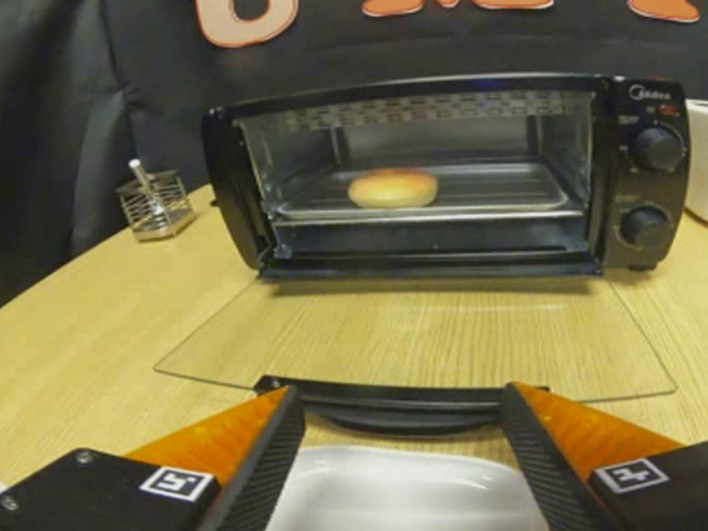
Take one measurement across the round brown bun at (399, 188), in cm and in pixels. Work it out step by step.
Real size ~ 8.2 cm
Endpoints: (348, 188), (438, 188)
Size in pixels = 438 - 348 = 90 px
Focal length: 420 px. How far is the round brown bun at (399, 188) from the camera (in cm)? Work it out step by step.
Depth = focal length * real size / size in pixels = 420 * 8.2 / 90 = 38.3 cm
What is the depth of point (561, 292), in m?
0.336
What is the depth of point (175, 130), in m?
1.078
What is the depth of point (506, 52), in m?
0.773
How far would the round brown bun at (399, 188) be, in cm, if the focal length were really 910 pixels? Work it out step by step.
Depth = focal length * real size / size in pixels = 910 * 8.2 / 90 = 82.9 cm
